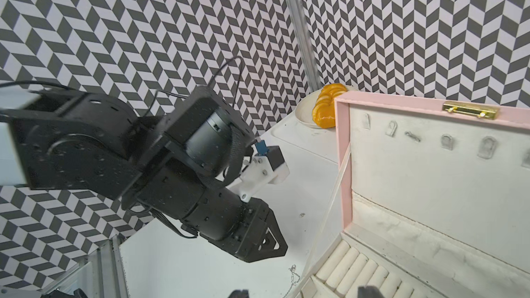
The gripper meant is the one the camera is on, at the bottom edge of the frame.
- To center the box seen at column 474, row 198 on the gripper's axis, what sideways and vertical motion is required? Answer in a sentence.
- Aligning the claw with the box seen at column 474, row 198 in the gripper's own frame takes 15.3 cm right and 2.8 cm down.
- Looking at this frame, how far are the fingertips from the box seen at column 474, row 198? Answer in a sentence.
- The gap from the gripper tips to the box seen at column 474, row 198 is around 18.6 cm.
